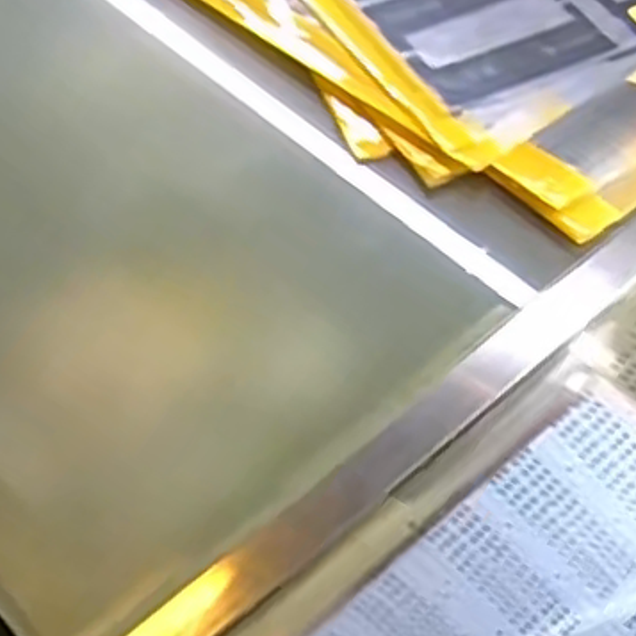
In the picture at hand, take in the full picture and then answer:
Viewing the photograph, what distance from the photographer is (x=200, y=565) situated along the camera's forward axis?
19.64 inches

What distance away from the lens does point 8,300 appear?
0.665m

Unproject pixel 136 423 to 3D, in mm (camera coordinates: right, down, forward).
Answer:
(-101, 60, 591)

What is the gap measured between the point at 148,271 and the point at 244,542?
0.222 metres

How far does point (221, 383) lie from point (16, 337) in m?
0.145

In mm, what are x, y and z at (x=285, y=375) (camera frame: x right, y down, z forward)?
(-17, 32, 579)

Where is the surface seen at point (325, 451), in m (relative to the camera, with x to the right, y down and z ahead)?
(0.004, 0.069, 0.527)

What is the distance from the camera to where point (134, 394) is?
60.5cm

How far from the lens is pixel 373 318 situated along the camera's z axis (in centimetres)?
58.2

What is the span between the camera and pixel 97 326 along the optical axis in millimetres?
645

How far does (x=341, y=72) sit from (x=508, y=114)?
11.4 centimetres

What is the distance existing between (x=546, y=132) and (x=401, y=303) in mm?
152

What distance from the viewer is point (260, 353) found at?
0.594 m

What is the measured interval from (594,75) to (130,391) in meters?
0.354

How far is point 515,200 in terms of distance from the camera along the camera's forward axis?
1.998ft

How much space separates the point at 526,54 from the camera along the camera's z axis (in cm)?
68.3

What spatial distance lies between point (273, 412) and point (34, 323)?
18.0 cm

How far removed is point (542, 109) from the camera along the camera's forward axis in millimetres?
646
